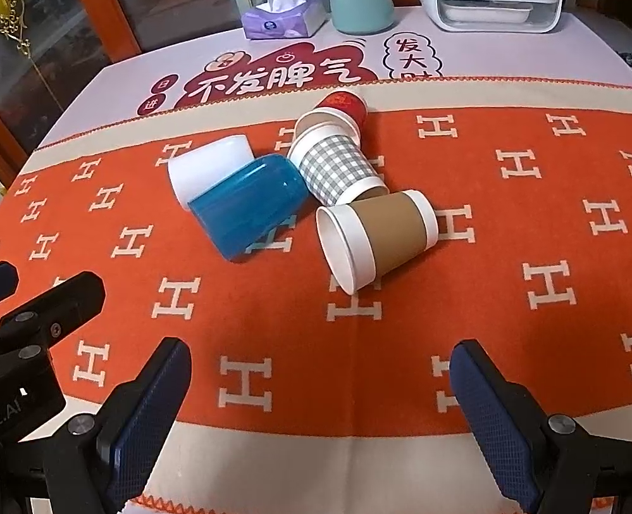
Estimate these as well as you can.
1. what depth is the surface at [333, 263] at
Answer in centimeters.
34.8
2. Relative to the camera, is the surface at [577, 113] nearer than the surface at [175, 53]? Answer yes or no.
yes
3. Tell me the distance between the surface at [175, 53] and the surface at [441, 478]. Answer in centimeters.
89.7
